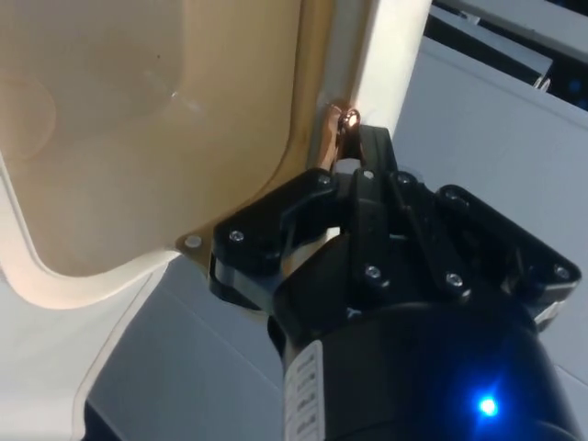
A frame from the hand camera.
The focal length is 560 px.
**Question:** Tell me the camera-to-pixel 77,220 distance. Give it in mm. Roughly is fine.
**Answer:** 415 mm

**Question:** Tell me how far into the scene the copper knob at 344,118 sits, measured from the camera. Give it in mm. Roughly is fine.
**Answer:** 238 mm

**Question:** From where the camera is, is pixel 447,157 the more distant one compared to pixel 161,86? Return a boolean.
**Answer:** True

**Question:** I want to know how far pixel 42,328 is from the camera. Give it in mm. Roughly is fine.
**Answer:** 559 mm

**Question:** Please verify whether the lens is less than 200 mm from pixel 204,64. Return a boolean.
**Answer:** False

